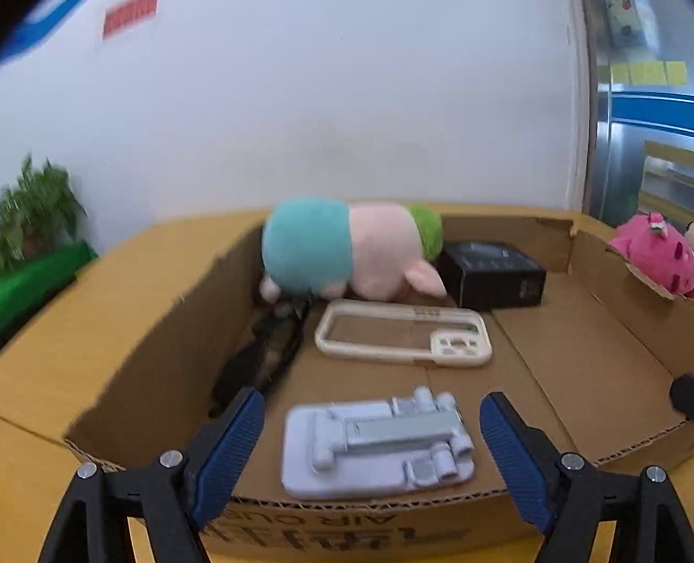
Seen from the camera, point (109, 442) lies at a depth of 0.108 m.
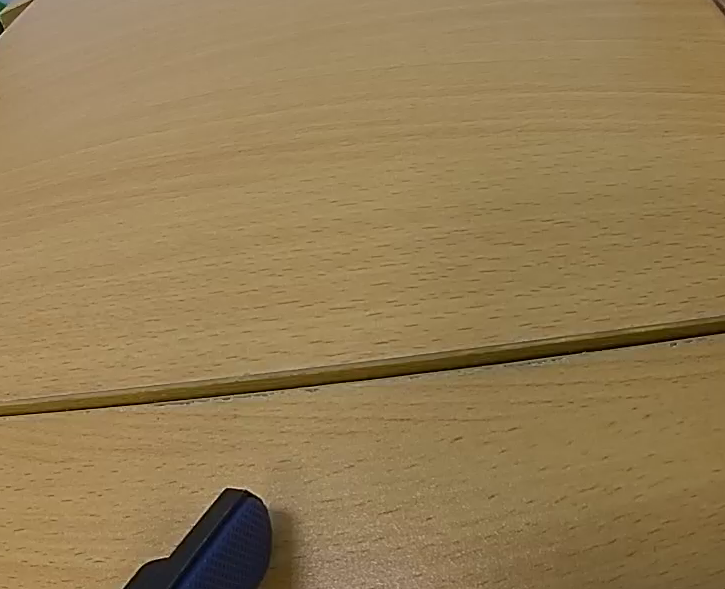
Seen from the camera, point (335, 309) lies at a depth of 0.146 m.
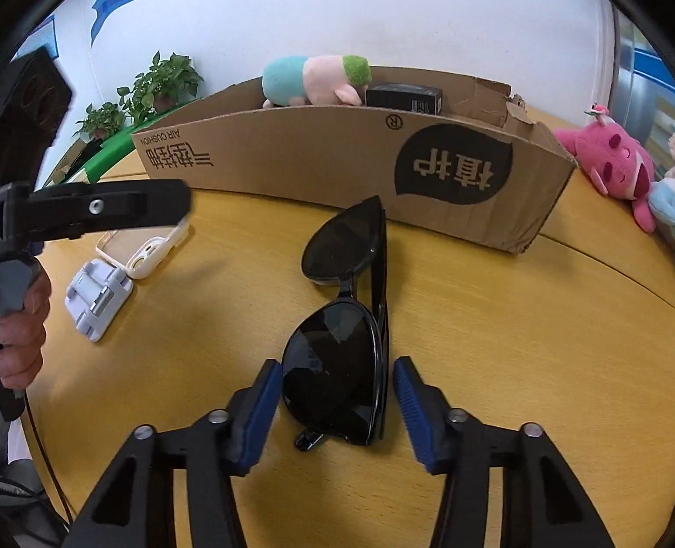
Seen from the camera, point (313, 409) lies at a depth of 0.103 m.
